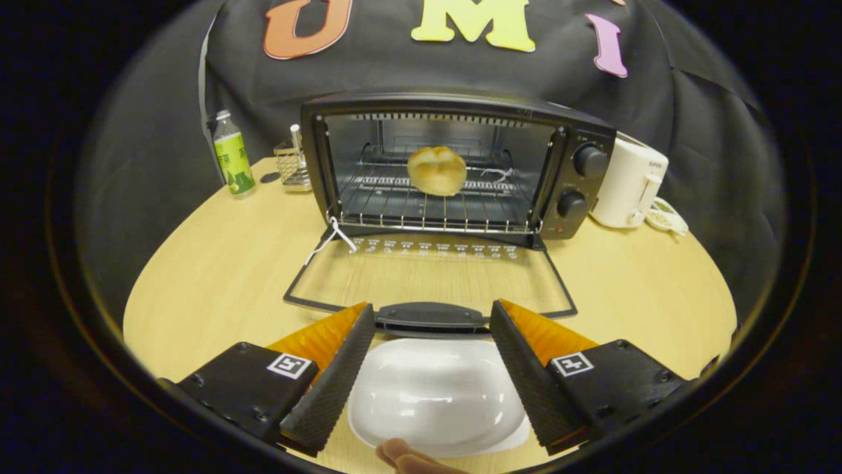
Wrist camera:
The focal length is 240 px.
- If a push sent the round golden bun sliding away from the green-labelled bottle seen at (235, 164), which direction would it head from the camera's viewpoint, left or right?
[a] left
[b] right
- b
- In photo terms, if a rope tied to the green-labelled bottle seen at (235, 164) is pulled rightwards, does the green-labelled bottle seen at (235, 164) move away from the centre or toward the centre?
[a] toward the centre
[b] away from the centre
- a
